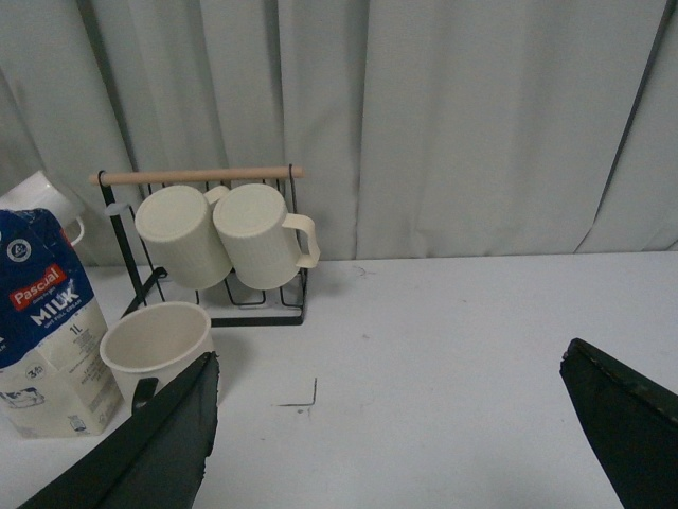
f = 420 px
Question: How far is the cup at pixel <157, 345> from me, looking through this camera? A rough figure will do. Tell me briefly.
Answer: The range from the camera to the cup at pixel <157, 345> is 43 cm.

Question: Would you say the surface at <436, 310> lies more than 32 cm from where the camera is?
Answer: Yes.

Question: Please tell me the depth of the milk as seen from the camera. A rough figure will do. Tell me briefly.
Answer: The milk lies at roughly 33 cm from the camera.

